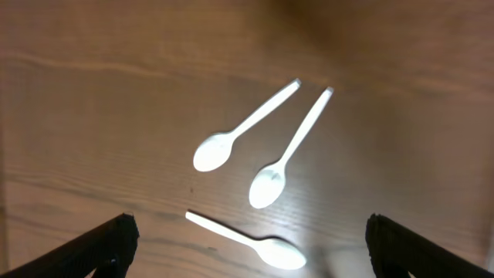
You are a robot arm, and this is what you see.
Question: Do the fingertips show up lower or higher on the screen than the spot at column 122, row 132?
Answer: Lower.

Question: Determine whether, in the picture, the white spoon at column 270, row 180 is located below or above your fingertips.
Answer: Above.

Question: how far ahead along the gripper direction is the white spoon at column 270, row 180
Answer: 7.4 inches.

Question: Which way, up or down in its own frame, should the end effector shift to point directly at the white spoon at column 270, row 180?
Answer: Down.

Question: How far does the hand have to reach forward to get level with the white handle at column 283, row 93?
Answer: 8.7 inches.

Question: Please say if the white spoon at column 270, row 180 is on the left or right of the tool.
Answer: Right.

